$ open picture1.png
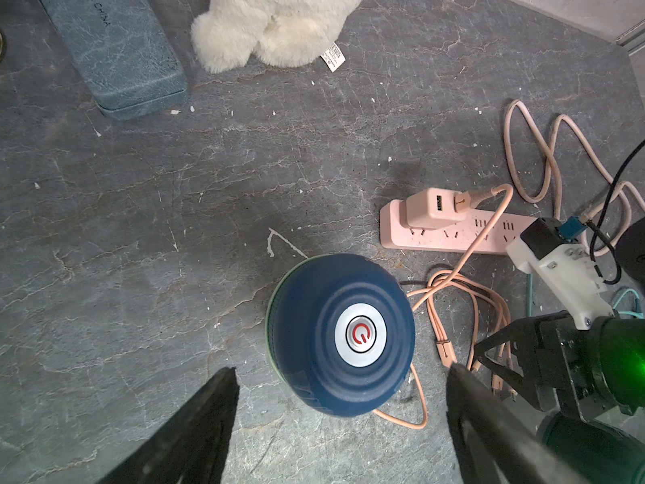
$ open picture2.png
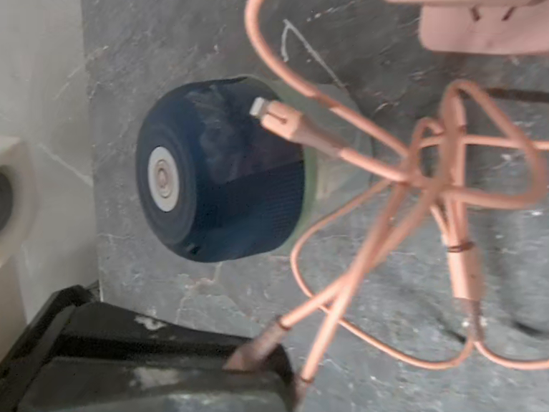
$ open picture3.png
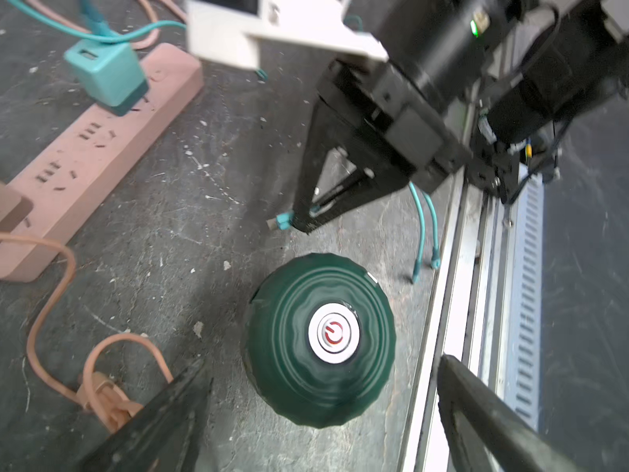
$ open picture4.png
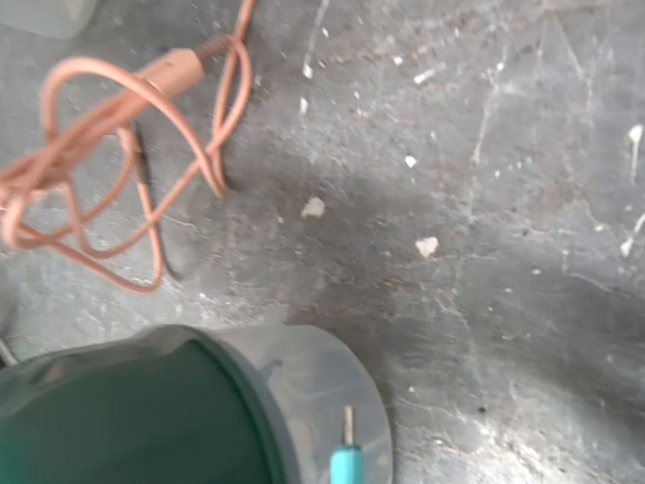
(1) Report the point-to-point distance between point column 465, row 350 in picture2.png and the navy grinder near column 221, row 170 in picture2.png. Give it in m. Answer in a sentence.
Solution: That's roughly 0.150 metres.
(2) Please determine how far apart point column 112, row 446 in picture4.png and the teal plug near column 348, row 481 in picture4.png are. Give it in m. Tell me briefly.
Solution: 0.052 metres or so.
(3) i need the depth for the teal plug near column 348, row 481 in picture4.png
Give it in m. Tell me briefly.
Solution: Estimated at 0.087 metres.
